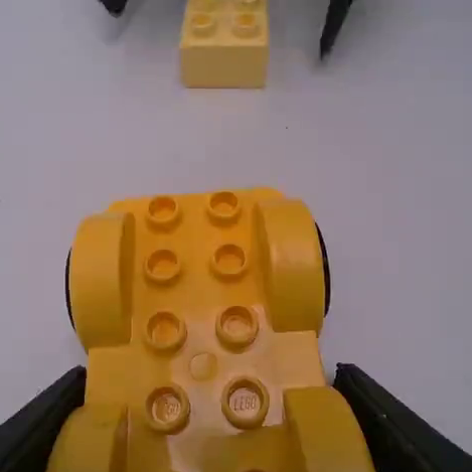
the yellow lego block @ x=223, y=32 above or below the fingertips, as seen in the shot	above
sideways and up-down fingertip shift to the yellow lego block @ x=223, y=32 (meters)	right by 0.003, up by 0.080
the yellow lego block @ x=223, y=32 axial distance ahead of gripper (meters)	0.094
